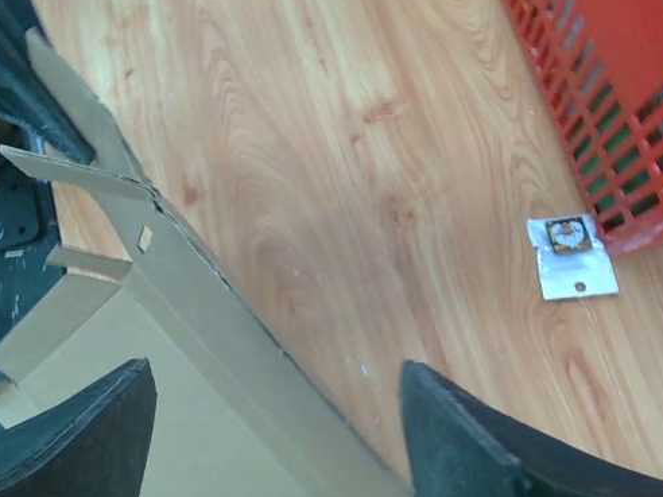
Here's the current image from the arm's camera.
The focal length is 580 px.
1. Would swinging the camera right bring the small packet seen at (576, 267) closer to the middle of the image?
yes
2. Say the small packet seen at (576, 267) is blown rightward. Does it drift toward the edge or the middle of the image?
the edge
